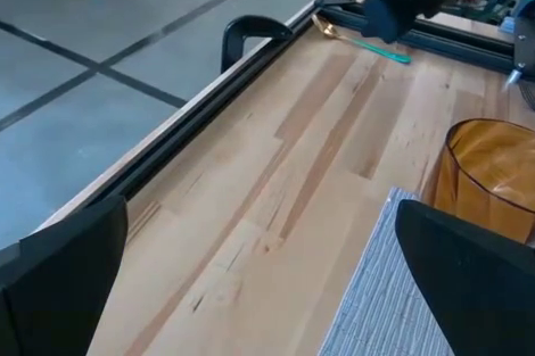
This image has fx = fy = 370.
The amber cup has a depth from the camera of 28 centimetres.
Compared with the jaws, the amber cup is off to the right.
